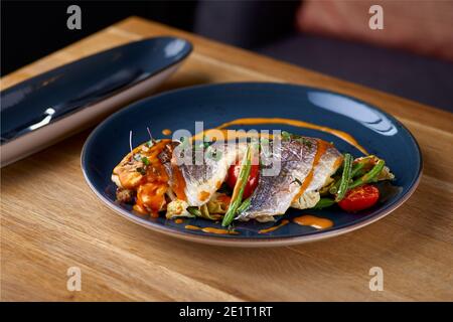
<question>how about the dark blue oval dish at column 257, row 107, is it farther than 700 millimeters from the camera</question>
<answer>Yes.</answer>
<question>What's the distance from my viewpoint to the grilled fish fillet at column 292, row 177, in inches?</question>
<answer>28.1 inches.</answer>
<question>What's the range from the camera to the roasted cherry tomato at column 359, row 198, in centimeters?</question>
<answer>70.7 centimeters.</answer>
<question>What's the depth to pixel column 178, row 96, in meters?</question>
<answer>0.865 meters.</answer>
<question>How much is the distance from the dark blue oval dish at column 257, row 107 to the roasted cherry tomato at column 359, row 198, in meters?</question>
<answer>0.191 meters.</answer>
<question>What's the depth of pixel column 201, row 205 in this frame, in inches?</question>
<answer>27.9 inches.</answer>
